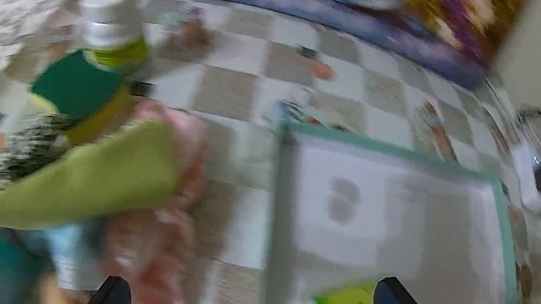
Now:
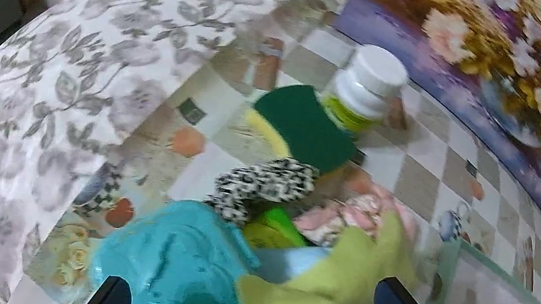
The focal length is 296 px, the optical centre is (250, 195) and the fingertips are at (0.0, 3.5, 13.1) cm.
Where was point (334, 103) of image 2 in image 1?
[94, 51]
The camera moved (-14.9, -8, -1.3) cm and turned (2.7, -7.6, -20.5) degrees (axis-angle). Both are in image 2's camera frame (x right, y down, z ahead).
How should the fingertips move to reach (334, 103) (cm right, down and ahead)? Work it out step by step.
In image 1: (94, 51)
Lens distortion: too large to triangulate
Depth by eye ≈ 27.0 cm
Right of the camera ≈ 8.2 cm
Down from the camera ≈ -9.0 cm
From the fingertips = (right, down, depth) - fingertips = (8.2, -9.0, 27.0) - (0.0, 3.5, 13.1) = (8.2, -12.5, 13.9) cm
Is that point where the fingertips would close? no
